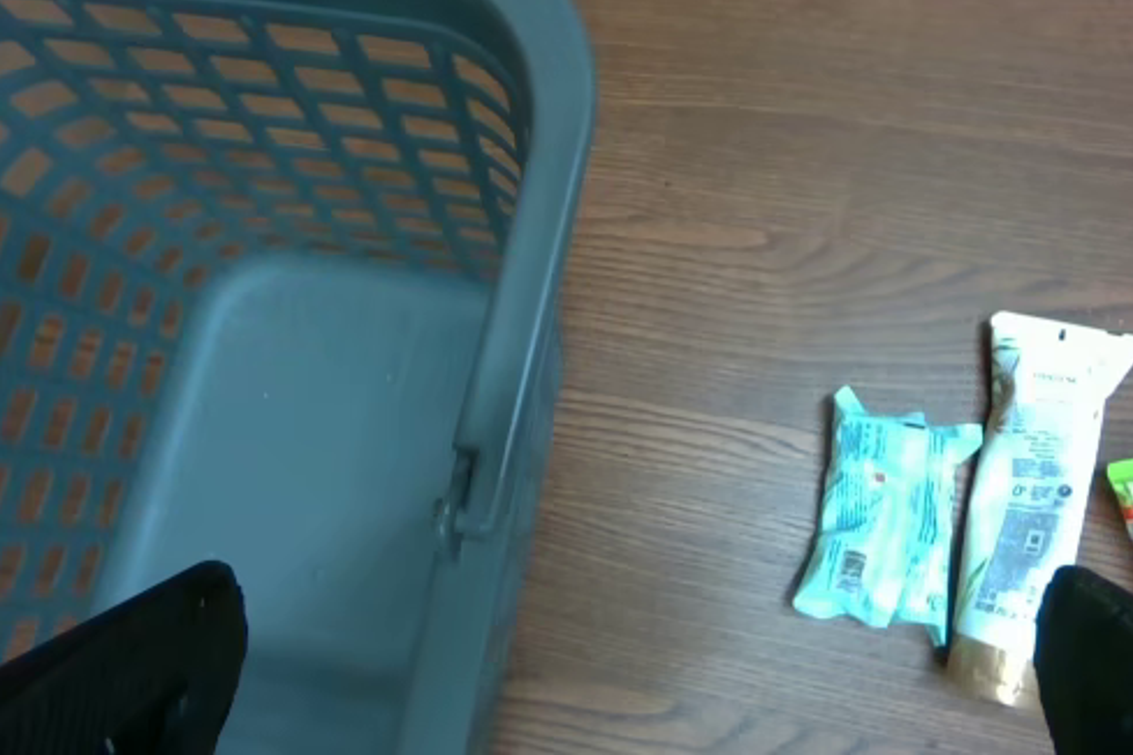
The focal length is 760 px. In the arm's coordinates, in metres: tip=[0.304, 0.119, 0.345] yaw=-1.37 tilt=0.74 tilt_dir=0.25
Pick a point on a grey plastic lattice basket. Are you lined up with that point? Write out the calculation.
Grey plastic lattice basket: at (239, 121)
Spot straight below the gripper: (654, 570)
Offset right in the picture ≈ -0.176 m
Offset up in the picture ≈ 0.184 m
Picture right, in the arm's axes = (cos(yaw), sin(yaw)) = (cos(-1.37), sin(-1.37)) = (0.199, -0.980)
Picture up, in the arm's axes = (-sin(yaw), cos(yaw)) = (0.980, 0.199)
Move = offset right * picture right + offset up * picture up = -0.176 * (0.199, -0.980) + 0.184 * (0.980, 0.199) = (0.145, 0.209) m
New position = tip + move = (0.304, 0.119) + (0.145, 0.209) = (0.449, 0.328) m
Length of the move = sqrt(0.145^2 + 0.209^2) = 0.254 m
Lined up (within 0.02 m)? 0.254 >= 0.02, so no
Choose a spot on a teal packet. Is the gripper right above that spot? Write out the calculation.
Teal packet: at (883, 547)
Spot straight below the gripper: (654, 570)
Offset right in the picture ≈ 0.123 m
Offset up in the picture ≈ 0.013 m
Picture right, in the arm's axes = (cos(yaw), sin(yaw)) = (cos(-1.37), sin(-1.37)) = (0.199, -0.980)
Picture up, in the arm's axes = (-sin(yaw), cos(yaw)) = (0.980, 0.199)
Move = offset right * picture right + offset up * picture up = 0.123 * (0.199, -0.980) + 0.013 * (0.980, 0.199) = (0.037, -0.118) m
New position = tip + move = (0.304, 0.119) + (0.037, -0.118) = (0.341, 0.001) m
Length of the move = sqrt(0.037^2 + (-0.118)^2) = 0.124 m
Lined up (within 0.02 m)? 0.124 >= 0.02, so no
